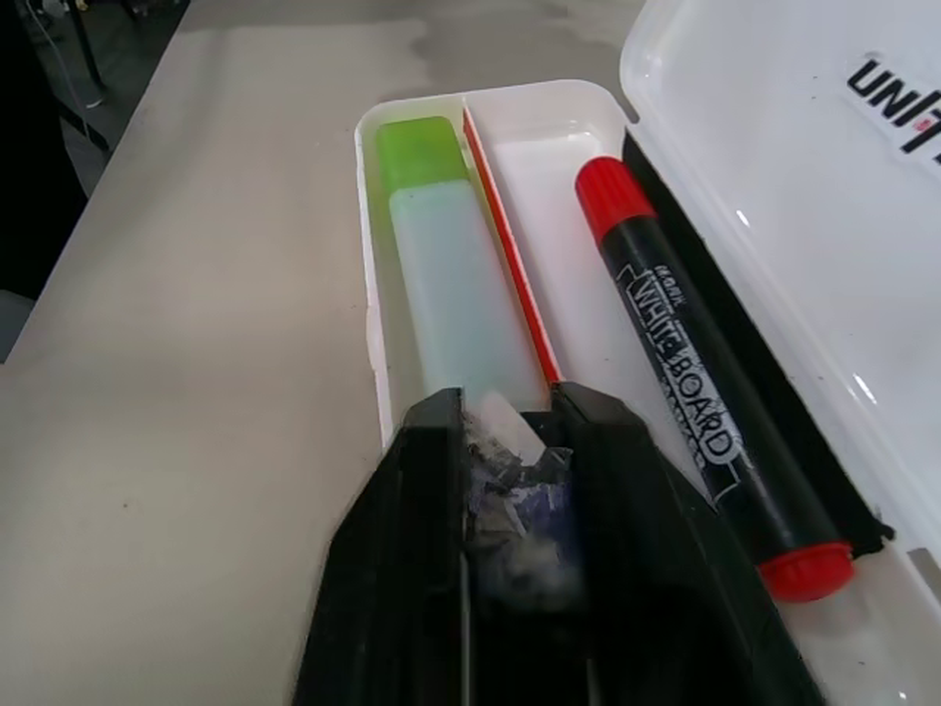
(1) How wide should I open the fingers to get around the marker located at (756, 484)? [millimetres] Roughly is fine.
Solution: Somewhere near 16 mm.
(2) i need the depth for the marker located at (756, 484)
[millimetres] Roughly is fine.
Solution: About 108 mm from the camera.
